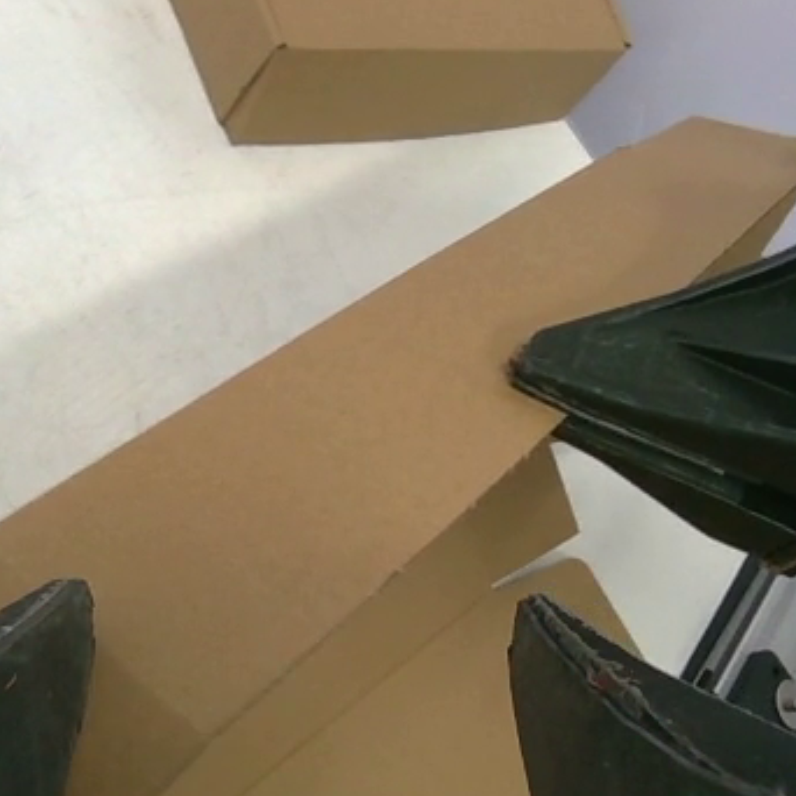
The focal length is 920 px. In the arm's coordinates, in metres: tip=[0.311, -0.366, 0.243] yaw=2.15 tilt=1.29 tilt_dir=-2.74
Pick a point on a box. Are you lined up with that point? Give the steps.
Box: pixel (273, 550)
Spot straight below the gripper: (264, 622)
Gap right in the image ≈ 0.005 m
Gap up in the image ≈ 0.015 m
Image right, in the arm's axes = (cos(yaw), sin(yaw)) = (cos(2.15), sin(2.15)) = (-0.547, 0.837)
Image up, in the arm's axes = (-sin(yaw), cos(yaw)) = (-0.837, -0.547)
Move = gap right · image right + gap up · image up = 0.005 · (-0.547, 0.837) + 0.015 · (-0.837, -0.547) = (-0.015, -0.004) m
Target = tip + move = (0.311, -0.366) + (-0.015, -0.004) = (0.296, -0.370) m
Distance to move = √((-0.015)² + (-0.004)²) = 0.016 m
Lined up (within 0.02 m)? 0.016 < 0.02, so yes
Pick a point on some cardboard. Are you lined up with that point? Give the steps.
Cardboard: pixel (324, 38)
Spot straight below the gripper: (264, 622)
Gap right in the image ≈ 0.087 m
Gap up in the image ≈ 0.303 m
Image right, in the arm's axes = (cos(yaw), sin(yaw)) = (cos(2.15), sin(2.15)) = (-0.547, 0.837)
Image up, in the arm's axes = (-sin(yaw), cos(yaw)) = (-0.837, -0.547)
Move = gap right · image right + gap up · image up = 0.087 · (-0.547, 0.837) + 0.303 · (-0.837, -0.547) = (-0.301, -0.093) m
Target = tip + move = (0.311, -0.366) + (-0.301, -0.093) = (0.010, -0.459) m
Distance to move = √((-0.301)² + (-0.093)²) = 0.315 m
Lined up (within 0.02 m)? 0.315 ≥ 0.02, so no
